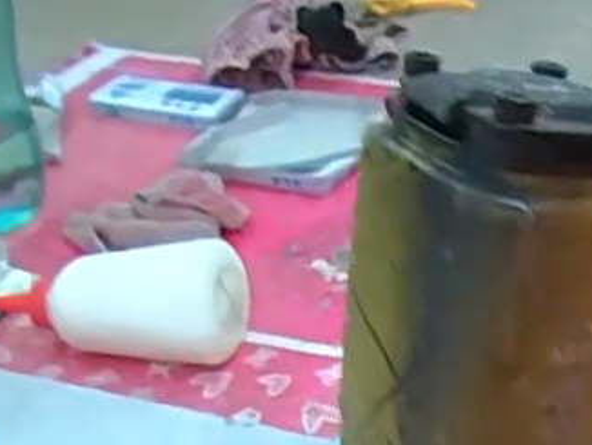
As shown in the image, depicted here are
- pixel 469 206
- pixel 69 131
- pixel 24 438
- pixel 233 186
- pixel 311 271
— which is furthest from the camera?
pixel 69 131

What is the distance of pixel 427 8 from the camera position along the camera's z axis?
113.6 centimetres

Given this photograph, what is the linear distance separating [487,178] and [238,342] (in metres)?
0.376

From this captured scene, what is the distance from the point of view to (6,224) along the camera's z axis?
0.761 meters

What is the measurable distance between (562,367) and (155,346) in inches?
14.95

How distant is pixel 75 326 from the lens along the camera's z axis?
580 millimetres

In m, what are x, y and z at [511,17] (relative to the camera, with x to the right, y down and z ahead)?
(0.247, -0.235, 1.171)

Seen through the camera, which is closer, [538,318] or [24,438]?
[538,318]

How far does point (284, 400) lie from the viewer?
54.2cm

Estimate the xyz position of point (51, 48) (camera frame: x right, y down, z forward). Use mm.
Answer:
(-329, -236, 1423)

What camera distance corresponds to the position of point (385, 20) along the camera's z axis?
1.099 metres

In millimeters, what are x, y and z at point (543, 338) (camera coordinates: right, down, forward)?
(49, 23, 205)

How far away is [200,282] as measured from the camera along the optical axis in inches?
22.10

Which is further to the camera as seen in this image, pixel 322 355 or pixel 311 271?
pixel 311 271

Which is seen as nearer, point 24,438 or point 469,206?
point 469,206

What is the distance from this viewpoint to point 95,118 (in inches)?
34.73

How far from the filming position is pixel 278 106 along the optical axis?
0.856 meters

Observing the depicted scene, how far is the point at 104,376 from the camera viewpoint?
0.580 m

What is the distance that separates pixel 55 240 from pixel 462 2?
2.026 ft

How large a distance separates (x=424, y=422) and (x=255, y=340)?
1.221 ft

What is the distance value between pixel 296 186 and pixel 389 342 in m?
0.539

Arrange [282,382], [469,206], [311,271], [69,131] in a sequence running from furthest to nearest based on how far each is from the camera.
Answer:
[69,131]
[311,271]
[282,382]
[469,206]

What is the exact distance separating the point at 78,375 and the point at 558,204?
16.99 inches
